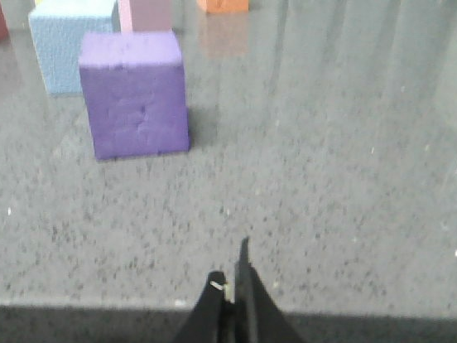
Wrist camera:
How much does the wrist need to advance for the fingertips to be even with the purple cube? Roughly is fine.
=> Roughly 141 millimeters.
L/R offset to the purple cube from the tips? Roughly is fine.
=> I'd say 57 millimeters left.
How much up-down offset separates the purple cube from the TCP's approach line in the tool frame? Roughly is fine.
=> About 51 millimeters up.
